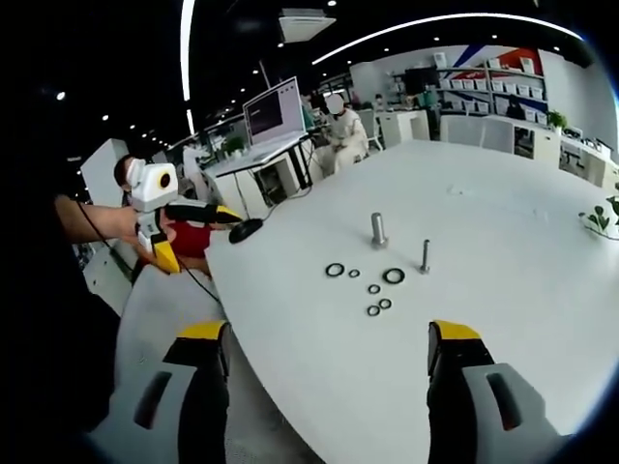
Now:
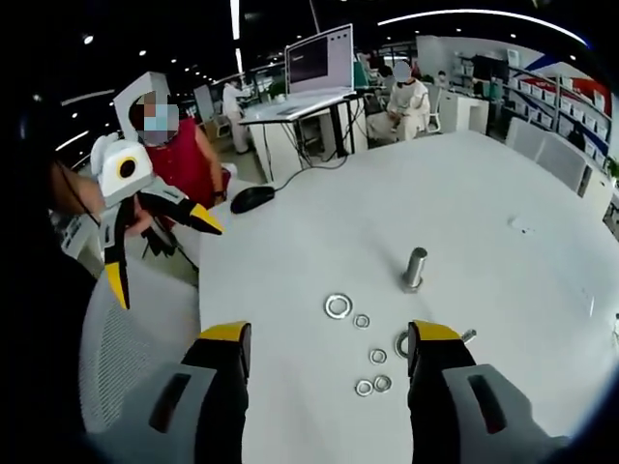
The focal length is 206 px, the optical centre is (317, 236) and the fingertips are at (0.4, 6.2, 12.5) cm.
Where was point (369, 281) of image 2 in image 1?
[351, 250]
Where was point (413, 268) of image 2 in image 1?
[376, 228]
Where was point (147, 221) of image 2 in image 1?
[171, 236]
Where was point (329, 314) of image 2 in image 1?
[329, 276]
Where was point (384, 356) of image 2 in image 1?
[378, 287]
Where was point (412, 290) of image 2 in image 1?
[382, 246]
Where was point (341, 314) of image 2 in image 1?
[338, 274]
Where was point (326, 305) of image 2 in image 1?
[326, 273]
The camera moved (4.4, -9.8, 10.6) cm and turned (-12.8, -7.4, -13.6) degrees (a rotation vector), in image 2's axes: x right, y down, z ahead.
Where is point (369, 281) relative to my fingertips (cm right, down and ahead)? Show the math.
Same point in image 1: (351, 250)
Lens distortion: small
Corrected for the turn = (351, 250) rotated by (12.8, 7.4, 13.6) degrees = (380, 215)
Shift in y = 215 − 281 = -66 px
Pixels from centre = 215 − 236 = -21 px
Depth = (focal length × move down − pixels from centre × move ahead) ÷ shift = (206 × (-9.8) − (-21) × 10.6) ÷ (-66) = (-2018.8 − (-222.6)) ÷ (-66) = -1796.2 ÷ (-66) = 27.2 cm
Right of the camera ≈ 7.3 cm
Down from the camera ≈ 6.3 cm
Offset = (right, down, depth) − fingertips = (7.3, 6.3, 27.2) − (0.4, 6.2, 12.5) = (6.9, 0.1, 14.7) cm
Would closing now pinch that exact spot? no
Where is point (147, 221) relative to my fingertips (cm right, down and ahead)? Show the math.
Same point in image 1: (171, 236)
Lens distortion: too large to triangulate
Depth by eye ≈ 21.2 cm
Right of the camera ≈ -23.5 cm
Down from the camera ≈ -2.0 cm
Offset = (right, down, depth) − fingertips = (-23.5, -2.0, 21.2) − (0.4, 6.2, 12.5) = (-23.9, -8.2, 8.7) cm
Would closing now pinch that exact spot? no
